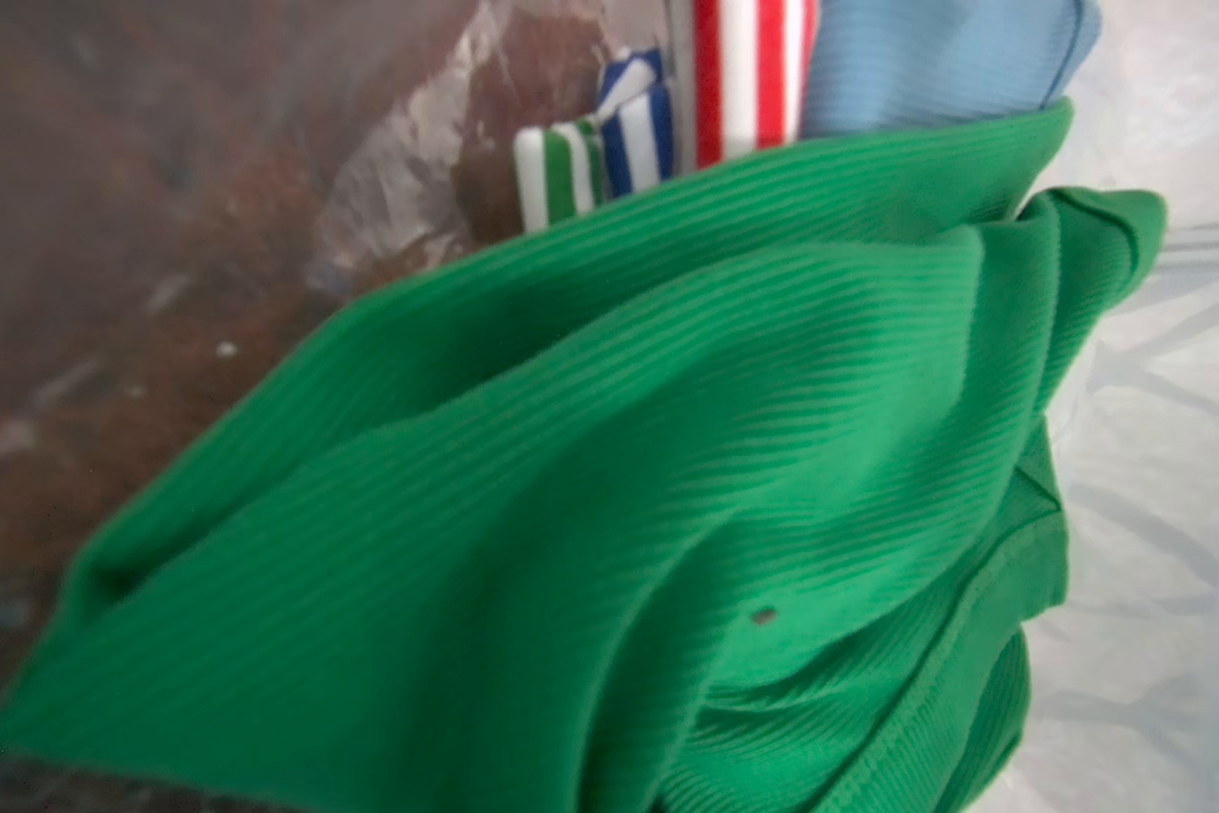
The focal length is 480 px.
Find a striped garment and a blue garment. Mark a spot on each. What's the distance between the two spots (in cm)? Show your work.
Striped garment: pixel (558, 154), depth ~ 6.9 cm
Blue garment: pixel (911, 63), depth ~ 8.6 cm
Offset in the image plane ~ 6.8 cm
Depth offset = 8.6 - 6.9 = 1.7 cm
Total distance = sqrt(offset in the image plane**2 + depth offset**2) = sqrt(6.8**2 + 1.7**2) = 7.0 cm
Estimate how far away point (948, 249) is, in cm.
7.4
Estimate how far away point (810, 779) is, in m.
0.09
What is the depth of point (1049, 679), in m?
0.49
